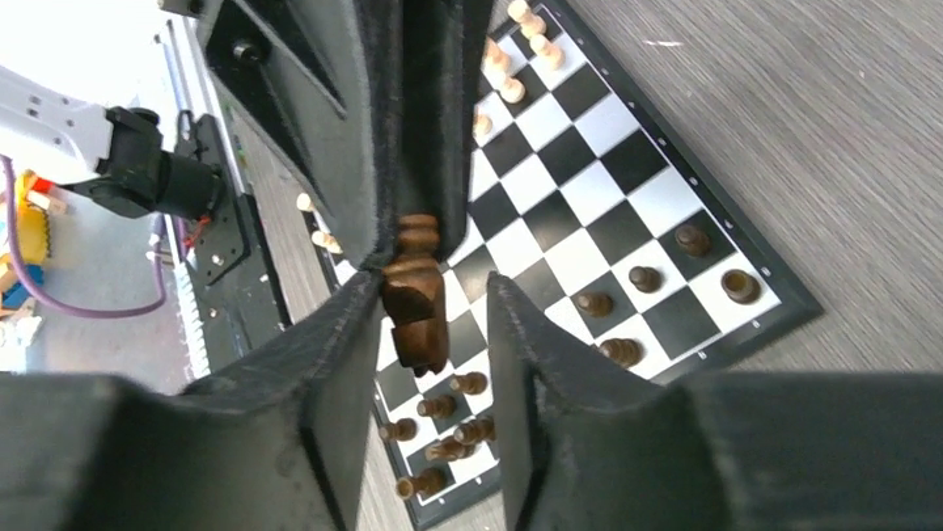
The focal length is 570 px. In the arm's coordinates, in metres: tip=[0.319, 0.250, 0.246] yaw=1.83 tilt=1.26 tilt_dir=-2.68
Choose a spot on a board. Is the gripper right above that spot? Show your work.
Board: pixel (592, 182)
Where the gripper would land: (431, 282)
Gap right in the picture ≈ -0.017 m (measured in the arm's xy plane; from this camera angle, the point appears right of the landing spot)
Gap up in the picture ≈ 0.104 m
Picture right, in the arm's axes = (cos(yaw), sin(yaw)) = (cos(1.83), sin(1.83)) = (-0.256, 0.967)
Picture up, in the arm's axes = (-sin(yaw), cos(yaw)) = (-0.967, -0.256)
Move = gap right · picture right + gap up · picture up = -0.017 · (-0.256, 0.967) + 0.104 · (-0.967, -0.256) = (-0.096, -0.043) m
Target = tip + move = (0.319, 0.250) + (-0.096, -0.043) = (0.223, 0.207) m
Distance to move = √((-0.096)² + (-0.043)²) = 0.105 m
Lined up (within 0.02 m)? 0.105 ≥ 0.02, so no
